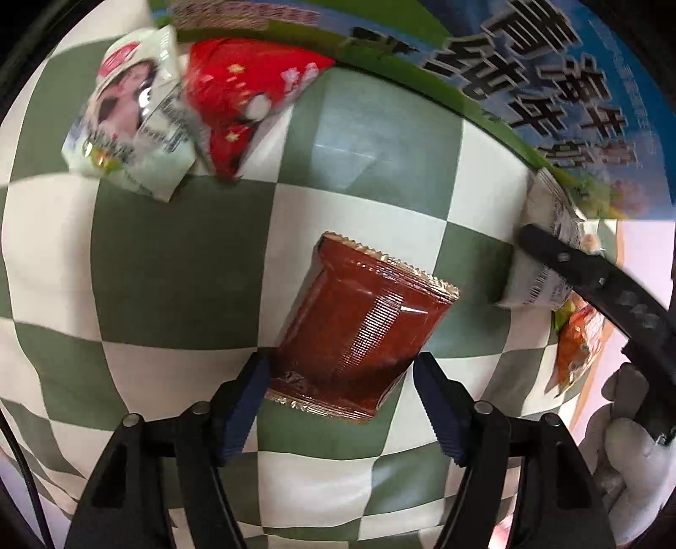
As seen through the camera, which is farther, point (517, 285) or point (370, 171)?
point (517, 285)

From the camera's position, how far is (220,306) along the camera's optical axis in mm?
84

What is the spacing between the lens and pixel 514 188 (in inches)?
4.41

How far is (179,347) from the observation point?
0.081m

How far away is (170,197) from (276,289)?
5.2cm

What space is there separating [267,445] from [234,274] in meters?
0.091

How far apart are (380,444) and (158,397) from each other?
0.396 ft

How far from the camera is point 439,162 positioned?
0.096m

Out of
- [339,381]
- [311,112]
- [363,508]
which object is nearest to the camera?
[311,112]

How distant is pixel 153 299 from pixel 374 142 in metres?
0.101

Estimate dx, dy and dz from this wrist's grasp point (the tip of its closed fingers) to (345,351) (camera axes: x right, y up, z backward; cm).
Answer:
(0.2, 0.9, 3.0)

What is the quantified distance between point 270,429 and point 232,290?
72 millimetres

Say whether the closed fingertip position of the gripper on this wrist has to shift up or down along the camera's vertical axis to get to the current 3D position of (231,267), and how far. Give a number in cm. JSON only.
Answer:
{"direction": "up", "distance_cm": 4.1}

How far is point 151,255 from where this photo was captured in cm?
7.5

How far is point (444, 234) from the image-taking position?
0.105 metres

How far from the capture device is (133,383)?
80 millimetres

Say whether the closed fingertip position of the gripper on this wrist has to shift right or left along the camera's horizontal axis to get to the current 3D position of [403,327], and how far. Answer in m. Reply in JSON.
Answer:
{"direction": "right", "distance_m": 0.025}

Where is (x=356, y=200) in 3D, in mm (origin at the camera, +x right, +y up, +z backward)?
(6, 32, -93)

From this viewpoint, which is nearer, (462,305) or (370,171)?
(370,171)

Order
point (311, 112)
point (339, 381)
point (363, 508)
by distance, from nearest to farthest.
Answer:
1. point (311, 112)
2. point (339, 381)
3. point (363, 508)

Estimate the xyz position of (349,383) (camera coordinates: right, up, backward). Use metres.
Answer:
(0.004, -0.042, -0.106)

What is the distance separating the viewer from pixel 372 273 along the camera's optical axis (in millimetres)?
93

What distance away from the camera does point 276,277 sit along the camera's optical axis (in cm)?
9.0

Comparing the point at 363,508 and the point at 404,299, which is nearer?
the point at 404,299

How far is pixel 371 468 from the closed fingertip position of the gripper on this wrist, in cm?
8.4

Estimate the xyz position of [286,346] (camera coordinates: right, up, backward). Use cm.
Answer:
(-2.1, -2.3, -9.7)

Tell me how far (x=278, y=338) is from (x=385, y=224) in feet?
0.197
